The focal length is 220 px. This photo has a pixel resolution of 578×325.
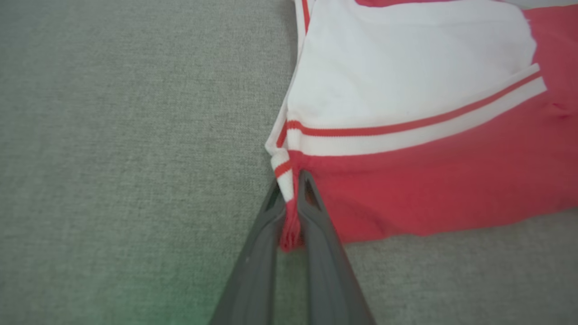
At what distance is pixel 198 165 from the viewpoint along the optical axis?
0.10 meters

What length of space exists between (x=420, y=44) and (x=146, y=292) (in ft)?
0.66

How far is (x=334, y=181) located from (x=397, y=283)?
51 mm

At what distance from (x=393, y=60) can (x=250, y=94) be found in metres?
0.09

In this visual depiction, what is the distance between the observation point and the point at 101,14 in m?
0.14

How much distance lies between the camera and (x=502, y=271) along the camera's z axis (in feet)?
0.32

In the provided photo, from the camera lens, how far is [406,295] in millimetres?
90

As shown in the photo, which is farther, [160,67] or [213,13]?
[213,13]

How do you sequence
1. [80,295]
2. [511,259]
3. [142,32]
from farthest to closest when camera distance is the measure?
[142,32] > [511,259] > [80,295]

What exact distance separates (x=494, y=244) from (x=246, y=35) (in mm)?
180

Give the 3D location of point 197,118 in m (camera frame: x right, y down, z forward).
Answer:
(-0.046, -0.026, 0.109)

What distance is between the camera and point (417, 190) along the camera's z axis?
10.1 centimetres

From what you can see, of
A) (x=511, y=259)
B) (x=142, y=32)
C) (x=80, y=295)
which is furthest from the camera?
(x=142, y=32)

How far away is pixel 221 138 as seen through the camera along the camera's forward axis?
106mm

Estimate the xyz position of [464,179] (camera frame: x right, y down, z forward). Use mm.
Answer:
(87, 4, 105)

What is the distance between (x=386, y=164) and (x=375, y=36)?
91 millimetres

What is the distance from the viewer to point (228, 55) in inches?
5.04

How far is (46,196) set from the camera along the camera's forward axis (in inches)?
3.49

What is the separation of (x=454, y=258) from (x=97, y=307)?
0.15 m

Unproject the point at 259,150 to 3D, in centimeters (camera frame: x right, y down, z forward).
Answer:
(-1.4, -1.0, 10.5)

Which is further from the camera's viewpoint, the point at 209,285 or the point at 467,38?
the point at 467,38

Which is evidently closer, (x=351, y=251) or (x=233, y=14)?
(x=351, y=251)

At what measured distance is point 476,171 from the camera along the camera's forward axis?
0.11 meters
